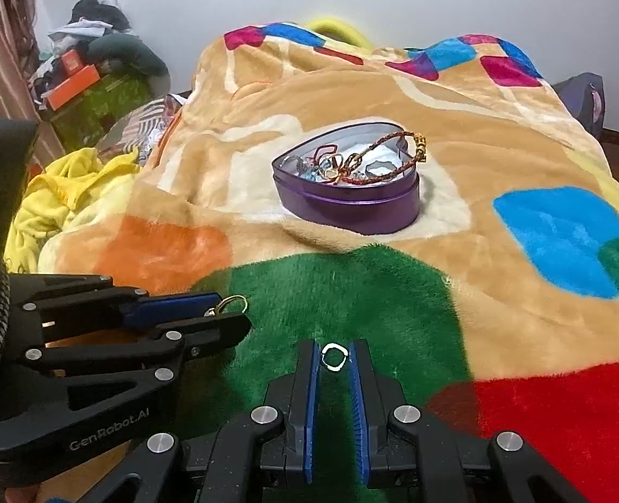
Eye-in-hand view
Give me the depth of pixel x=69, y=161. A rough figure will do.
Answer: It's roughly 59 centimetres from the lens.
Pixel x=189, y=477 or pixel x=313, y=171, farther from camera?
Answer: My answer is pixel x=313, y=171.
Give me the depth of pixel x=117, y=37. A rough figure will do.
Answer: That's 120 centimetres.
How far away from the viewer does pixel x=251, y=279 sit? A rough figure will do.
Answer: Maybe 19 centimetres.
